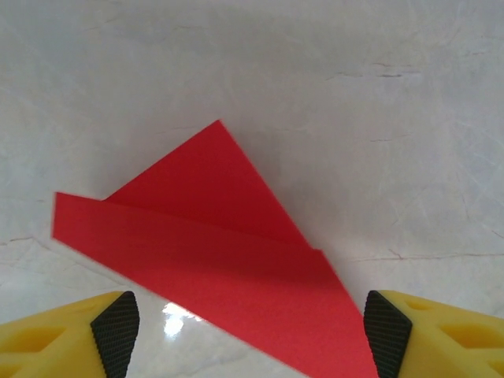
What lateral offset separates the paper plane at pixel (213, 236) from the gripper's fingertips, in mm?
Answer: 15 mm left
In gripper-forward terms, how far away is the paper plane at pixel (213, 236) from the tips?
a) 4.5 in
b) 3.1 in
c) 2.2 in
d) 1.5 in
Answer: d)
